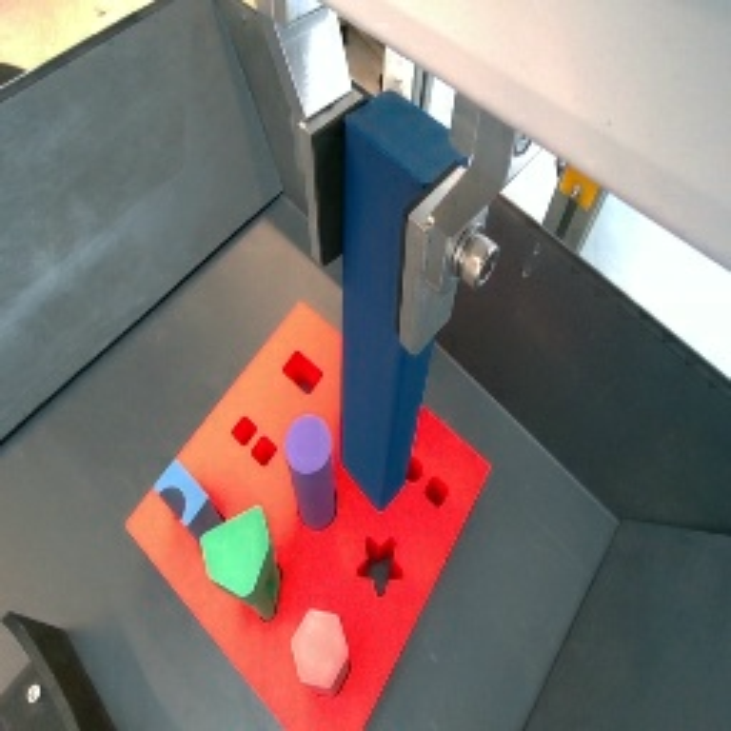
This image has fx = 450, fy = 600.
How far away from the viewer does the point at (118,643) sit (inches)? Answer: About 15.3 inches from the camera.
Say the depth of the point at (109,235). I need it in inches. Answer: Its depth is about 19.6 inches.
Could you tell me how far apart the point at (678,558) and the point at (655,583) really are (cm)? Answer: About 2.6 centimetres apart.
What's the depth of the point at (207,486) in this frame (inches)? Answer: Close to 15.5 inches.
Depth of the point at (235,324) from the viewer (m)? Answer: That's 0.521 metres.
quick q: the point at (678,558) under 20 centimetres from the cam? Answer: no
